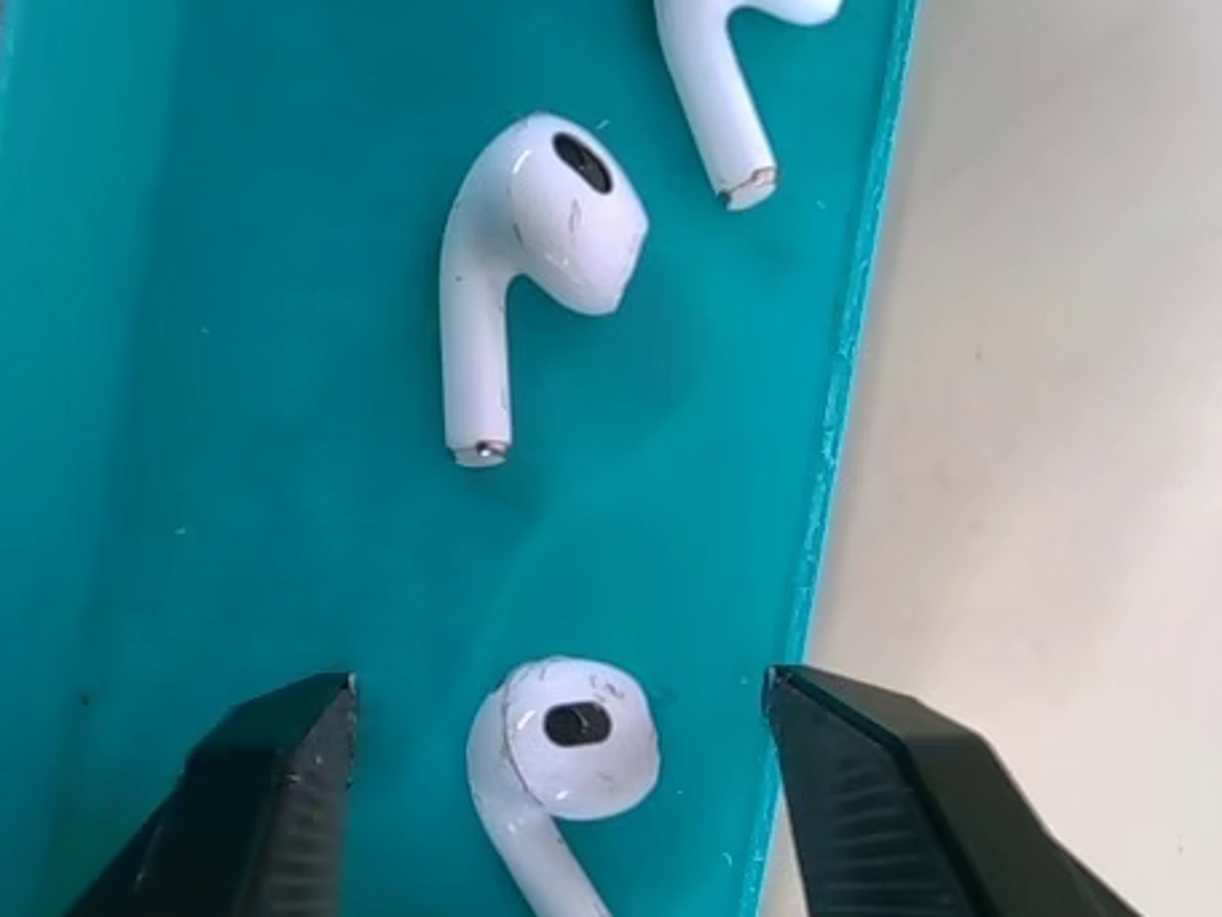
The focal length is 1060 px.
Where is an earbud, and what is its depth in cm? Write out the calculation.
Position in the image: (548, 210)
Opposite edges: (456, 455), (585, 132)
Size in pixels = sqrt((585 - 456)**2 + (455 - 132)**2) = 348 px
Actual size ~ 3.4 cm
Depth = focal length * actual size / size in pixels = 1060 * 3.4 / 348 = 10.4 cm
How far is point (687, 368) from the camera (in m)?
0.119
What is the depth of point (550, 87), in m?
0.116
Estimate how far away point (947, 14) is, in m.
0.123
